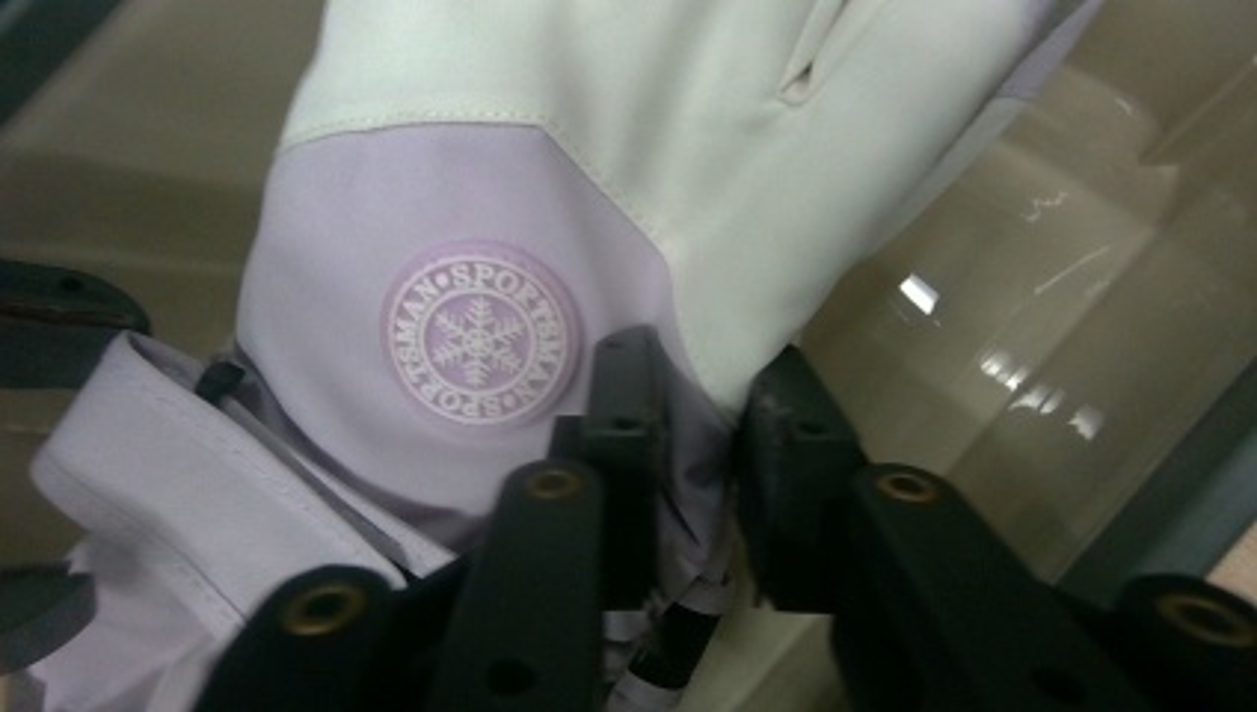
required jaw opening for the round snowflake badge - 0.024 m
range to the round snowflake badge - 0.081 m
